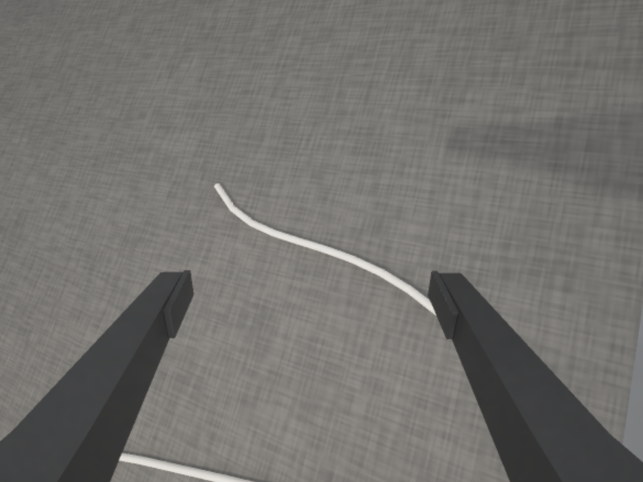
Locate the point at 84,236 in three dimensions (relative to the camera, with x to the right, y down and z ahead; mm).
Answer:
(-184, -3, 322)

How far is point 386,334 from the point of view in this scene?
0.718 feet

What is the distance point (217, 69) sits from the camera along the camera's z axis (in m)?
0.321

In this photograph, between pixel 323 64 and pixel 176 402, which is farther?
pixel 323 64

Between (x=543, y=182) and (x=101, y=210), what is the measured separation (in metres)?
0.302

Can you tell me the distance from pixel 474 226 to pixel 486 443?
0.102 m

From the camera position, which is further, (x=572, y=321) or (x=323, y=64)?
(x=323, y=64)

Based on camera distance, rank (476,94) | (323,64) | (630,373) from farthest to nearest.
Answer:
(323,64) → (476,94) → (630,373)

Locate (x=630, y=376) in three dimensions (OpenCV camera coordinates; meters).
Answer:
(0.129, 0.056, 0.179)

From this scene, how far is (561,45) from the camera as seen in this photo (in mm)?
230

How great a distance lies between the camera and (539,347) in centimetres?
19.3

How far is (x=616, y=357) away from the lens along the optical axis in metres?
0.182

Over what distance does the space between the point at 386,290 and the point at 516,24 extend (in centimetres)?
16.8

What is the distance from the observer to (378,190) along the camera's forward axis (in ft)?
0.799

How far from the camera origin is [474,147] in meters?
0.230

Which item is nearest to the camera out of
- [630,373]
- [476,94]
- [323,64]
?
[630,373]

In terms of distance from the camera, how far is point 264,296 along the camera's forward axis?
0.250 meters

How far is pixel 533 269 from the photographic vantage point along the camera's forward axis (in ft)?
0.666

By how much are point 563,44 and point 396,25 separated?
0.098m

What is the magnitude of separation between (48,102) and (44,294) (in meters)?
0.192

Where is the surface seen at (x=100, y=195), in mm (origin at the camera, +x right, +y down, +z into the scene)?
(-174, -36, 328)

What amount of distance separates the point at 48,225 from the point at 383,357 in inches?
11.55
